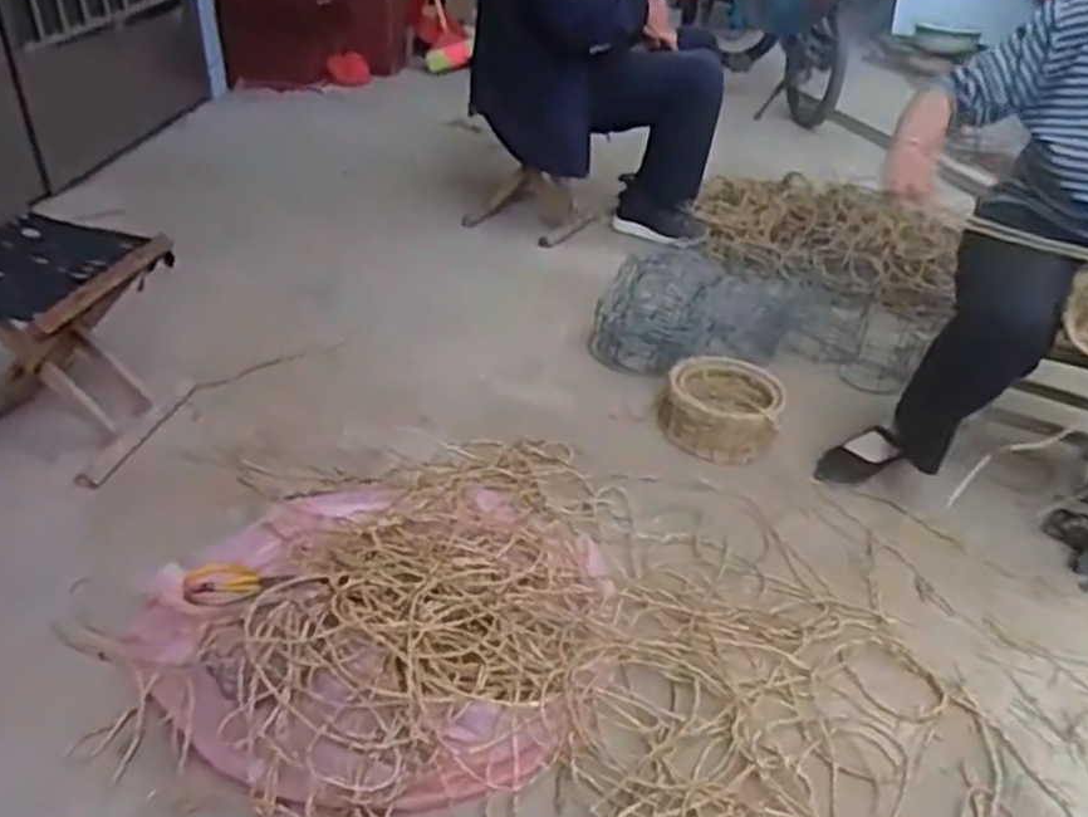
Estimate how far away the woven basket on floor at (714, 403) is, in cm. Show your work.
Opposite edges: (658, 409), (783, 409)
Actual size ≈ 24.5 cm
Apparent size = 783 - 658 = 125 px
Focal length ≈ 900 px
Distance = focal length * actual size / apparent size = 900 * 24.5 / 125 = 176.4 cm
